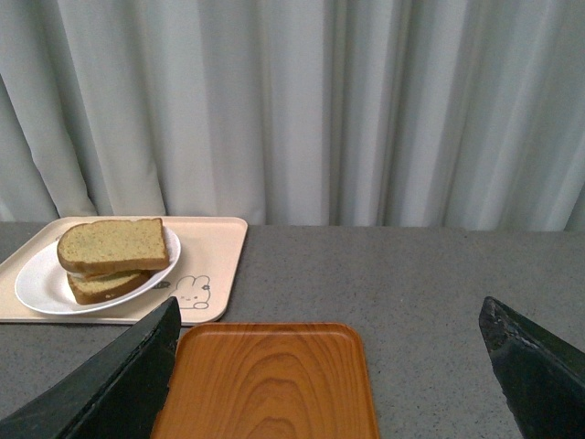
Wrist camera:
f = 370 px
[INFO] the orange tray at (249, 380) left or right of hand: Left
[INFO] gripper approach offset of the orange tray at (249, 380): 184 mm
[INFO] up/down move to align with the orange tray at (249, 380) (tool frame): Down: 280 mm
